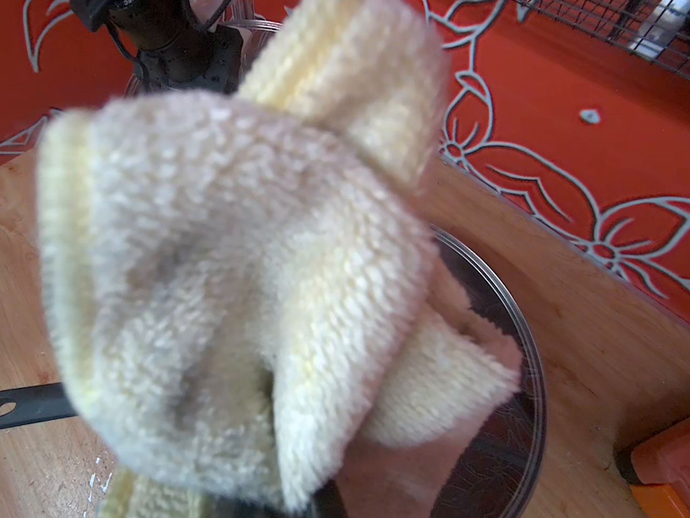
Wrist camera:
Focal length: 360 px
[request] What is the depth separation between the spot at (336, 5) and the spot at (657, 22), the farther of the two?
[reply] about 20.6 centimeters
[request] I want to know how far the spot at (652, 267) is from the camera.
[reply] about 50.6 centimeters
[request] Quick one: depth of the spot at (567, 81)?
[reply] about 44.5 centimeters
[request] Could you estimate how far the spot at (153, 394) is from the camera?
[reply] about 5.6 centimeters
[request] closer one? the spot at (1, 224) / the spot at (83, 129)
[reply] the spot at (83, 129)
